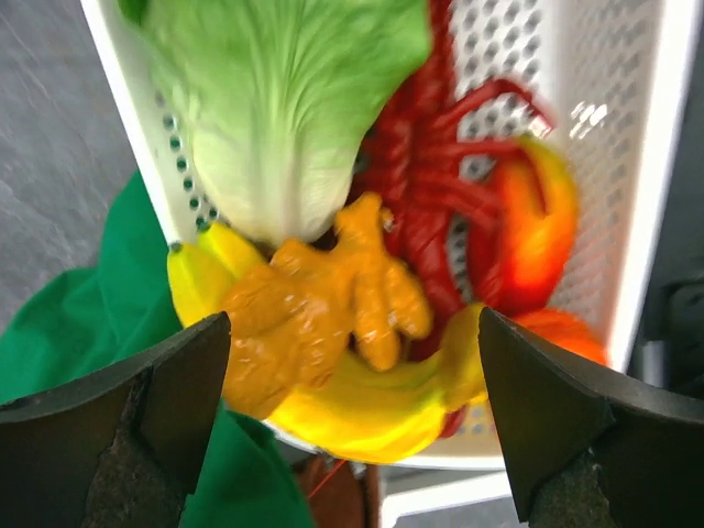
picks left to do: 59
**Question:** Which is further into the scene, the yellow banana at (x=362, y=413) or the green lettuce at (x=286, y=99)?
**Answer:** The yellow banana

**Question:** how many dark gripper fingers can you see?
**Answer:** there are two.

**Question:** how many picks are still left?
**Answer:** 59 picks

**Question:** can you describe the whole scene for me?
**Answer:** a white perforated basket is filled with colorful produce-like items, with a leafy green head at the top and bananas near the bottom. a red thing with long thin legs and a red and yellow fruit-like item sit to the right, and a knobby orange-brown piece is in the middle. green cloth lies outside the basket on the left, and dark gripper fingers reach in from the bottom corners.

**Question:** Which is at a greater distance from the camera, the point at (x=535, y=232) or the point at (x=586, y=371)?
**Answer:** The point at (x=535, y=232)

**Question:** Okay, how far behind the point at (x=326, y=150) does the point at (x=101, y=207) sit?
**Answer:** 147mm

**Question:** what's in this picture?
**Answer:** a white basket with holes in it holds a bunch of food-like items, including a leafy green head, yellow bananas and a knobby orange-brown piece.

